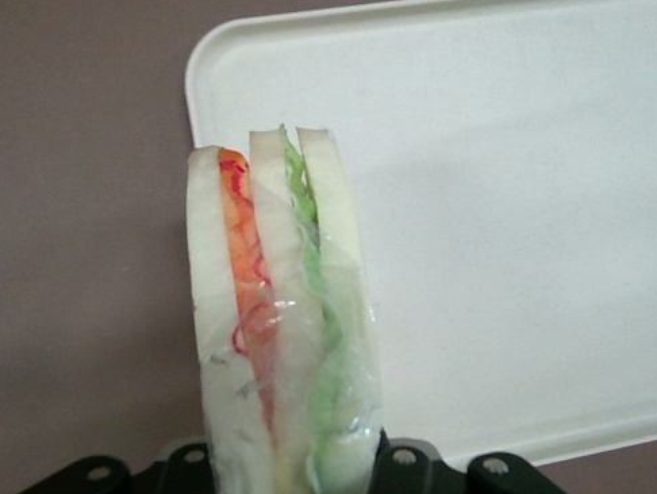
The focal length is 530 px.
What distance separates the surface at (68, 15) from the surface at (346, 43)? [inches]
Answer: ~5.9 inches
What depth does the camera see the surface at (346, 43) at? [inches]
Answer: ~11.5 inches
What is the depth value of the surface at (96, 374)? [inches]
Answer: ~11.4 inches
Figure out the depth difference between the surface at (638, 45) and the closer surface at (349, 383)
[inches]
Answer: ~6.8 inches
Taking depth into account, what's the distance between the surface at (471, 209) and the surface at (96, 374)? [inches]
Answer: ~9.0 inches
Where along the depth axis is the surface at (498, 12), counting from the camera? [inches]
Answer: ~11.7 inches
